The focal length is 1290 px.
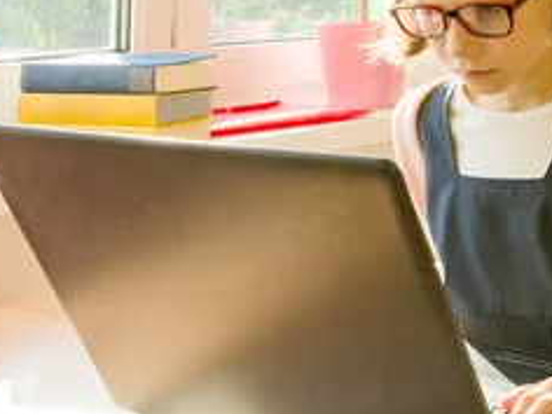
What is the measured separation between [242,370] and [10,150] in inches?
8.8

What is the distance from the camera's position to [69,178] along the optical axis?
0.87m

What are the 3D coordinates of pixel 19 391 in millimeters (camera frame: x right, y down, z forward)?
(-222, 159, 1119)

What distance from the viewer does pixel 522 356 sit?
1138mm

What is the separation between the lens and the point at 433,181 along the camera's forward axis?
1.46m

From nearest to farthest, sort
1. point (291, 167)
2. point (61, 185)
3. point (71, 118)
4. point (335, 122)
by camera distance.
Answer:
point (291, 167) → point (61, 185) → point (71, 118) → point (335, 122)

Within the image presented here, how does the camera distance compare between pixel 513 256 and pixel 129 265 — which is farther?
pixel 513 256

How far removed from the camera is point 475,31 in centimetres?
124

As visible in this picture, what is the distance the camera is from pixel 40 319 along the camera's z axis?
137cm

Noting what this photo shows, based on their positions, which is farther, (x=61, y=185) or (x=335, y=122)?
(x=335, y=122)

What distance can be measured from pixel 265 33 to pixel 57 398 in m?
1.31

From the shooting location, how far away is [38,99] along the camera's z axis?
1640 mm

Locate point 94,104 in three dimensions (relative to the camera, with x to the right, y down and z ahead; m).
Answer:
(-0.23, -0.13, 1.60)

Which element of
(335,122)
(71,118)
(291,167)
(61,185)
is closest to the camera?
(291,167)

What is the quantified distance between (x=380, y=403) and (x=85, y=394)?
389 mm

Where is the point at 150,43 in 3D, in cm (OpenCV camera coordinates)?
(-19, -25, 198)

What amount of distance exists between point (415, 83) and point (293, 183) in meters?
1.77

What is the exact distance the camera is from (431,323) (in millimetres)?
706

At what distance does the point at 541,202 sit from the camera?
1.35 m

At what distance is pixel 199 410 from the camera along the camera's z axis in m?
0.96

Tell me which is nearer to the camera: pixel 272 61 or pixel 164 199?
pixel 164 199

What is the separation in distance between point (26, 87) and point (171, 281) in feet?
2.83

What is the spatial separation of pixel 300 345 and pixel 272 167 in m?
0.14
